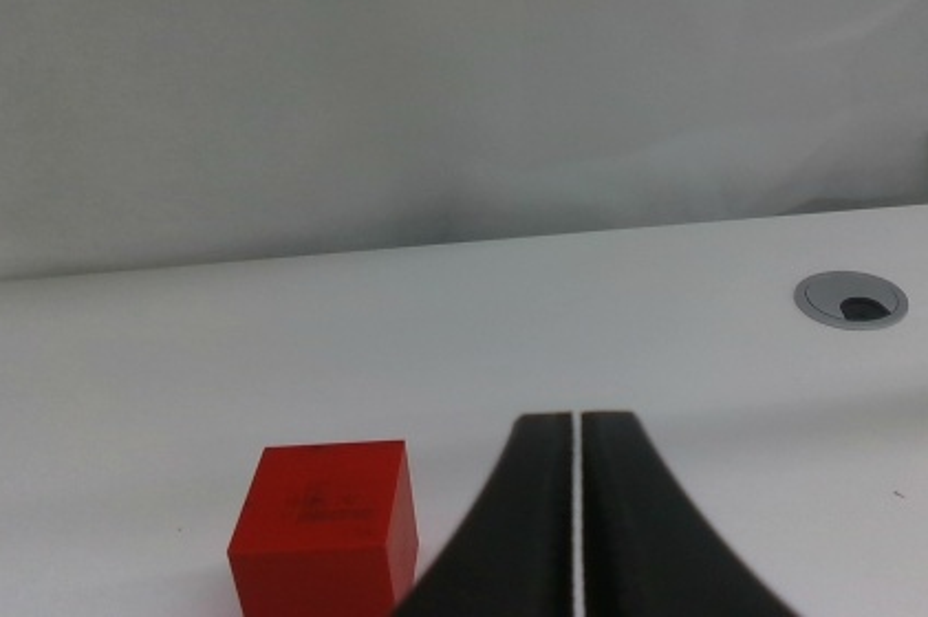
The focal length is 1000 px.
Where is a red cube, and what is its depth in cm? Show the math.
Location: (325, 527)
Opposite edges: (234, 528), (415, 528)
Apparent span = 415 - 234 = 181 px
Real span ~ 6.2 cm
Distance = focal length * real span / apparent span = 1000 * 6.2 / 181 = 34.3 cm
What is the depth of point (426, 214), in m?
0.618
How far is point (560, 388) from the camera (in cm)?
46.2
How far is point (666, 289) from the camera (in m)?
0.539
